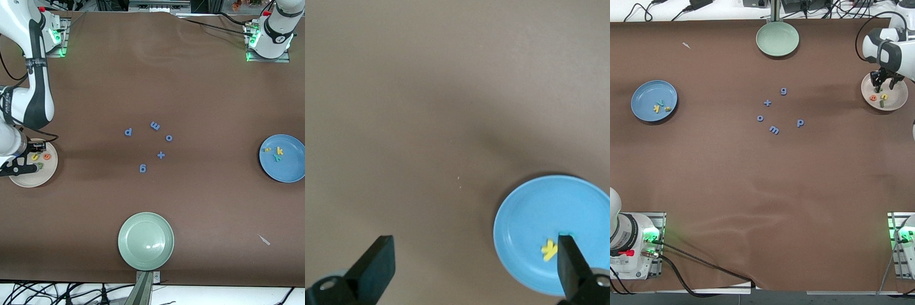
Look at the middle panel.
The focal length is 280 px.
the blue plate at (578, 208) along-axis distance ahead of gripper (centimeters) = 25.6
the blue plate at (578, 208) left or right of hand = right
